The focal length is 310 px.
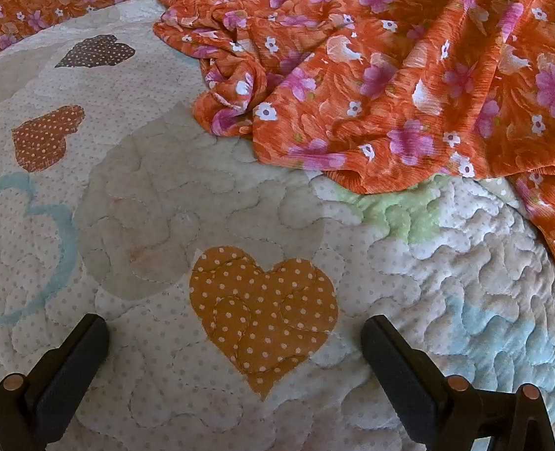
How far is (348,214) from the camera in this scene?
0.524 ft

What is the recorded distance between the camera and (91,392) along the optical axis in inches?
3.46

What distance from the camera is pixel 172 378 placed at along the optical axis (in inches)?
3.91

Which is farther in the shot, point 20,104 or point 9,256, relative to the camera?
point 20,104

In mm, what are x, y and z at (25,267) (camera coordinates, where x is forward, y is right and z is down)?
(102, -114, 20)

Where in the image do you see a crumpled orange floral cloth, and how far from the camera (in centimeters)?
(414,85), 16.9 centimeters

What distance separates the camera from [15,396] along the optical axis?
46 mm

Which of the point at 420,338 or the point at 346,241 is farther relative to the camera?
the point at 346,241

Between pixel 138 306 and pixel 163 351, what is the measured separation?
2.1cm

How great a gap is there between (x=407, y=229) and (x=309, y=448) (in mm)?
120

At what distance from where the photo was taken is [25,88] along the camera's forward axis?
0.168 metres

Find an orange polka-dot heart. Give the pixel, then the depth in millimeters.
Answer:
[266, 309], 123 millimeters

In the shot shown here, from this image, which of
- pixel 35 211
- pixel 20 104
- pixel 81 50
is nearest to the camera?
pixel 35 211

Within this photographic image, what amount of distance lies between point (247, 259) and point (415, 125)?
0.139 metres

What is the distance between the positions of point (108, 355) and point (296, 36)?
9.25 inches

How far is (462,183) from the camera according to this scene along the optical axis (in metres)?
0.183

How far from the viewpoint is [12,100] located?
159 millimetres

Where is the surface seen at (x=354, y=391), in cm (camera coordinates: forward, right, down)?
(10.8, 3.3, 6.7)

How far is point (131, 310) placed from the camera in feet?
0.360
